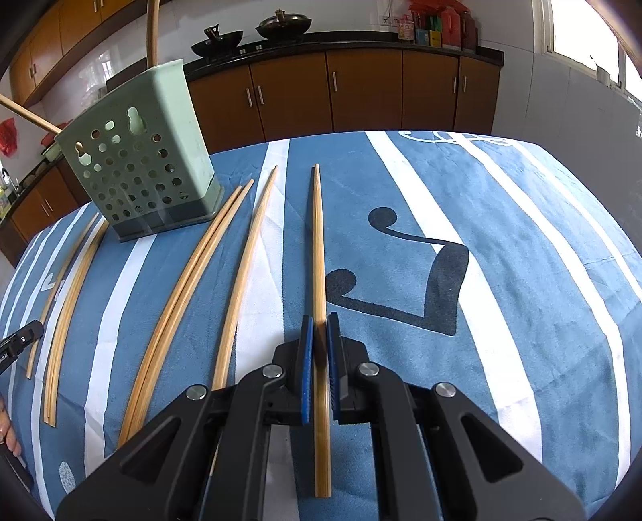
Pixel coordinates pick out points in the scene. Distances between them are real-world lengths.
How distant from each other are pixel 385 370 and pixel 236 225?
16.4 centimetres

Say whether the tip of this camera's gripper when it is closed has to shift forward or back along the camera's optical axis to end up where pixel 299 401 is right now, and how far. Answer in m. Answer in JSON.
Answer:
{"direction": "back", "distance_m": 0.060}

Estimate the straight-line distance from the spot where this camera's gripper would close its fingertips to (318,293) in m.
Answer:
0.02

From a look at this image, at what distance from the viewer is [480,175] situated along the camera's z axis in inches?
8.79

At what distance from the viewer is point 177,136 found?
0.14 meters

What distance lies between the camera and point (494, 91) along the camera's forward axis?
3.391 ft

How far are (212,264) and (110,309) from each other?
107mm

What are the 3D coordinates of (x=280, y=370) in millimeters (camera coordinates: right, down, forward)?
(-14, 38, 79)

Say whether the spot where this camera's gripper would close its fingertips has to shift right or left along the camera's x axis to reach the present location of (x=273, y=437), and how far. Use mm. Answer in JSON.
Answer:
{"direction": "left", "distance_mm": 23}

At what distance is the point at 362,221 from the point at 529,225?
164mm

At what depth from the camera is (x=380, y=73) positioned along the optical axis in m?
1.00

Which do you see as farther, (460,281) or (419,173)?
(419,173)

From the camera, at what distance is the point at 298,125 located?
1.20 m

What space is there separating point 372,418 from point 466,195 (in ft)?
0.69

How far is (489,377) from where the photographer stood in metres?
0.10

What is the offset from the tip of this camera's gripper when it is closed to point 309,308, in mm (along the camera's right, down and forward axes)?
(-7, -9, 10)

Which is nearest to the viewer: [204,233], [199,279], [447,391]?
[447,391]

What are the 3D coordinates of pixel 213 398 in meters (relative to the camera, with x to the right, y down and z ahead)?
(-0.036, 0.046, 0.067)

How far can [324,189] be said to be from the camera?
8.60 inches

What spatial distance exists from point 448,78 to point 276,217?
4.983 feet

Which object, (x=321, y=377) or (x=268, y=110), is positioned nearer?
(x=321, y=377)

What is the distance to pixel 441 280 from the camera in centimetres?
14.2

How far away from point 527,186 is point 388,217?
202mm

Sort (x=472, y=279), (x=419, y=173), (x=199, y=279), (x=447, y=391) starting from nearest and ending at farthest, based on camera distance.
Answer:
1. (x=447, y=391)
2. (x=472, y=279)
3. (x=199, y=279)
4. (x=419, y=173)

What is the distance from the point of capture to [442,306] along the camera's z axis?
131 millimetres

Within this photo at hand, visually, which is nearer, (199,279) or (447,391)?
(447,391)

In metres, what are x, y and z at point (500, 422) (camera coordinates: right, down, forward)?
(0.091, 0.083, 0.080)
